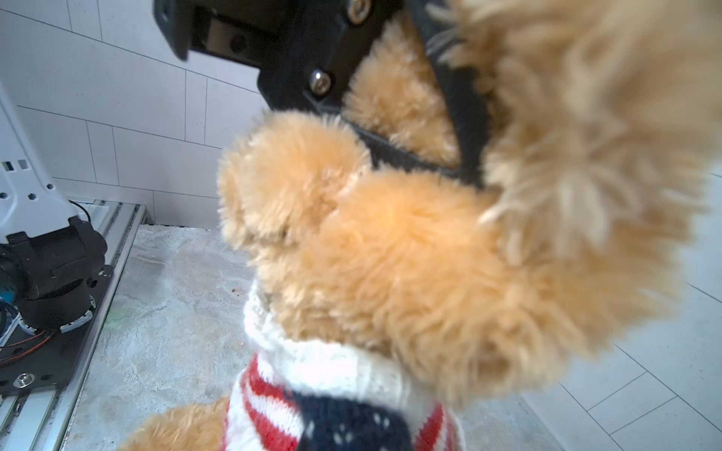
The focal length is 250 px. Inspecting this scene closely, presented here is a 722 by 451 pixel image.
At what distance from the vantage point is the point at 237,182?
0.251 ft

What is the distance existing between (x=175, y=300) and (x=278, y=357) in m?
0.476

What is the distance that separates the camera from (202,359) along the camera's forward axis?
0.384m

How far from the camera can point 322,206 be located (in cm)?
6.7

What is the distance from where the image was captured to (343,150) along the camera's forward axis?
7.3cm

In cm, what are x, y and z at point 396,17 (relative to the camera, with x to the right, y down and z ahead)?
(1.4, -5.8, 7.0)

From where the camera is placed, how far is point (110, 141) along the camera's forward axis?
1.691ft

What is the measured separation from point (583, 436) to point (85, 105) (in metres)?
1.095

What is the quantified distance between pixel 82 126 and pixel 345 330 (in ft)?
2.311

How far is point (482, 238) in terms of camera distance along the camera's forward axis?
0.171 ft

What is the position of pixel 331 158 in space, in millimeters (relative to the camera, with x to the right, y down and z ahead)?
(-5, -22, 70)

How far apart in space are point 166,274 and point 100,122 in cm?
31.2

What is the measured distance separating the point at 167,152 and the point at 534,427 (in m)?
0.932

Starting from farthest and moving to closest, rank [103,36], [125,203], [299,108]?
[125,203]
[103,36]
[299,108]

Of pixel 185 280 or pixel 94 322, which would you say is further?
pixel 185 280

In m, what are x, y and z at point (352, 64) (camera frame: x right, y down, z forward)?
(0.001, -0.051, 0.077)

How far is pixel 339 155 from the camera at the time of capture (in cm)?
7.1

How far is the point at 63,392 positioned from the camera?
0.986ft

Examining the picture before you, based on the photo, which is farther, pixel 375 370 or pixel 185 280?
pixel 185 280

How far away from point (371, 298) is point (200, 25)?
0.090 metres

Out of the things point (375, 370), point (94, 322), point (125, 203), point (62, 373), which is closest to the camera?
point (375, 370)

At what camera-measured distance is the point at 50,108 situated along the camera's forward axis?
0.459 meters

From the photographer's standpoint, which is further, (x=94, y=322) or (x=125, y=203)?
(x=125, y=203)
